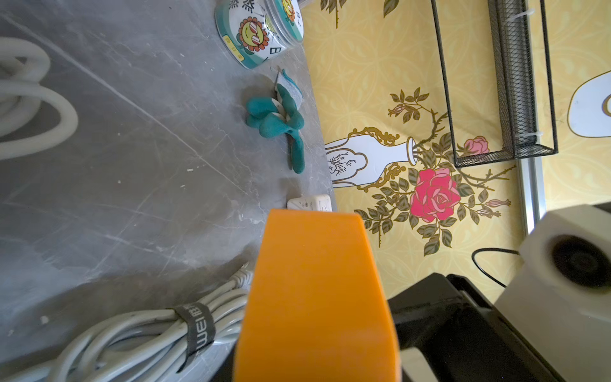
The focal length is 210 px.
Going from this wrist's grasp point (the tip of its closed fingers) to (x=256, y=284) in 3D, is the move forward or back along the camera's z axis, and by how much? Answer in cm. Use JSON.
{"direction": "back", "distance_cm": 3.1}

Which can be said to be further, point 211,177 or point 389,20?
point 389,20

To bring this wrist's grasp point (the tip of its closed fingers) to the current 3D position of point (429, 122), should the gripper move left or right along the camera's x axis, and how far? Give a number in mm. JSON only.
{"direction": "right", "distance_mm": 285}

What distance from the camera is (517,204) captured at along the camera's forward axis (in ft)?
1.51

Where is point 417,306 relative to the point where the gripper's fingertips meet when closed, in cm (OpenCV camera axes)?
(4.9, 0.0, 0.0)

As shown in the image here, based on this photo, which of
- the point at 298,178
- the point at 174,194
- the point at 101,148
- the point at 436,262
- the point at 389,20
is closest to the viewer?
the point at 101,148

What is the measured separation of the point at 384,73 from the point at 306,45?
220 mm

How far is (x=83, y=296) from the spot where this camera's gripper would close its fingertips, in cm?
14.7

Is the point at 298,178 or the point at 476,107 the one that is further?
the point at 476,107

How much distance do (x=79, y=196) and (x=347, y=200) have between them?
21.61 inches

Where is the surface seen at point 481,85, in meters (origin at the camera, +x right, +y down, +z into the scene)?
(0.363, -0.194, 0.445)

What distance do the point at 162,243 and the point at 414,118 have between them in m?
0.54

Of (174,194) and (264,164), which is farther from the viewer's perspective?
(264,164)

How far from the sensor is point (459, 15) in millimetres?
436

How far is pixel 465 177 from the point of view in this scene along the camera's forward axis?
49.0cm

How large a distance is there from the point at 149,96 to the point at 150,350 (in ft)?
0.64

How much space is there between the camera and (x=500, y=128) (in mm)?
447

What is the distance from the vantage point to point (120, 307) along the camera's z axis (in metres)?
0.15

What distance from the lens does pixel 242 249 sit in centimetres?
25.3

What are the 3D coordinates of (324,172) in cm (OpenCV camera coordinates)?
(4.2, -3.0, 51.6)

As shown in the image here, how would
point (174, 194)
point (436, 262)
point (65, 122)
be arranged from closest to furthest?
1. point (65, 122)
2. point (174, 194)
3. point (436, 262)

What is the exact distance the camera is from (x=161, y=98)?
196 mm

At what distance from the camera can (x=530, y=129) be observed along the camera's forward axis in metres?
0.40

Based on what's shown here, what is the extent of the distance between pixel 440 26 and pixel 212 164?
53.3 cm

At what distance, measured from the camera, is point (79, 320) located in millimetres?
131

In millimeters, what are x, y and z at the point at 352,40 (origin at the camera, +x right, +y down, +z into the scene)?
(112, -337, 529)

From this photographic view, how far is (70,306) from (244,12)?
0.29m
